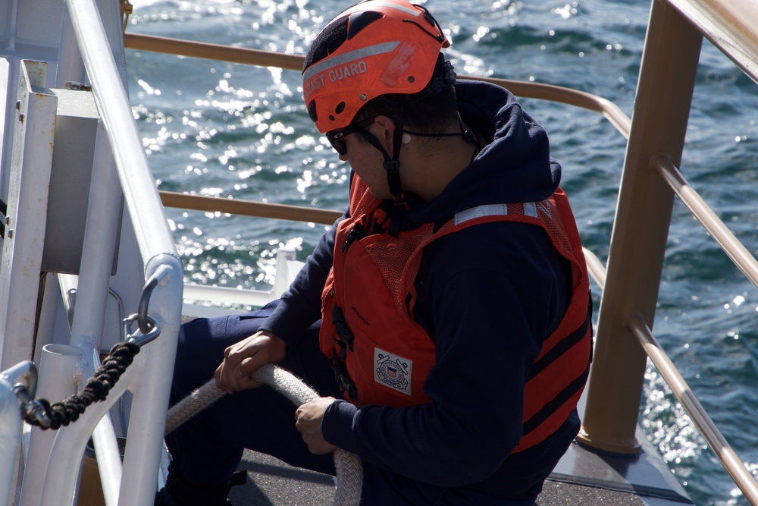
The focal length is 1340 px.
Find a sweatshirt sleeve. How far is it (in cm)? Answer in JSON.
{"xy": [469, 358], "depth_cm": 171.1}
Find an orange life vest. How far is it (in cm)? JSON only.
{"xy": [406, 347], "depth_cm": 184.8}
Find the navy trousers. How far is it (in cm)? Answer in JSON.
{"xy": [242, 409], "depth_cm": 207.9}
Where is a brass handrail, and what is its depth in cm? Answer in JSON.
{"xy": [298, 64], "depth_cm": 295.3}
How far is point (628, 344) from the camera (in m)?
2.506
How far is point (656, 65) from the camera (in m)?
2.377
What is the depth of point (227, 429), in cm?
208.2
